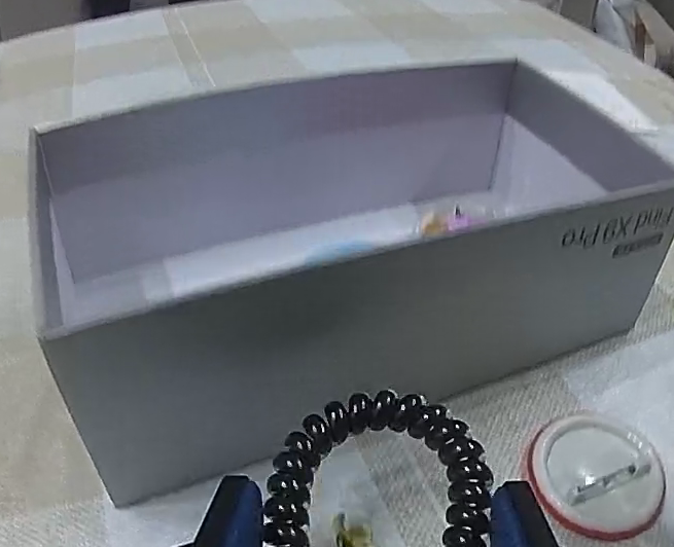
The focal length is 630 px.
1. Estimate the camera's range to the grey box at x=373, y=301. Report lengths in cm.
14.4
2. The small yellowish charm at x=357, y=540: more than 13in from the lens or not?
no
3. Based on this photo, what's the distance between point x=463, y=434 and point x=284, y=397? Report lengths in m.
0.045
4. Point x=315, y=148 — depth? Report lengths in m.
0.226
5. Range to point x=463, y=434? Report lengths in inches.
5.2
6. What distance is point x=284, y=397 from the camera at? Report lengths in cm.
15.1
